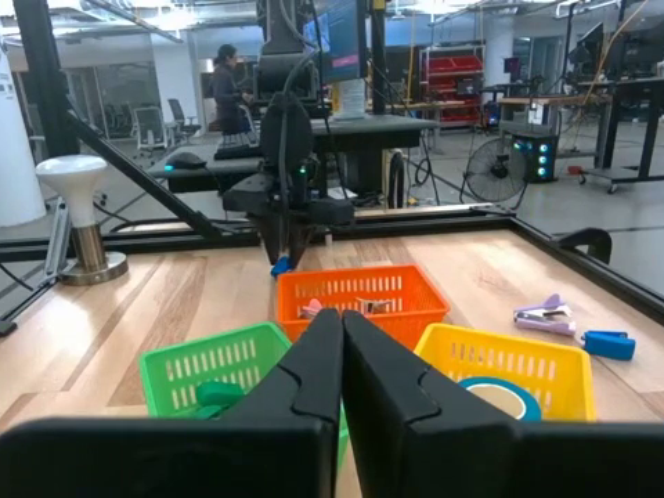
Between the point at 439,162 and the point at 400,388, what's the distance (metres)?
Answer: 3.934
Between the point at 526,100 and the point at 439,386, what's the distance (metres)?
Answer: 4.171
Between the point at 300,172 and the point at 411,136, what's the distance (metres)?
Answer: 0.738
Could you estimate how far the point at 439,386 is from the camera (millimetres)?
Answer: 68
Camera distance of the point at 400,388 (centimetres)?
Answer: 6.7
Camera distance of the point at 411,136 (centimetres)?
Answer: 119.2
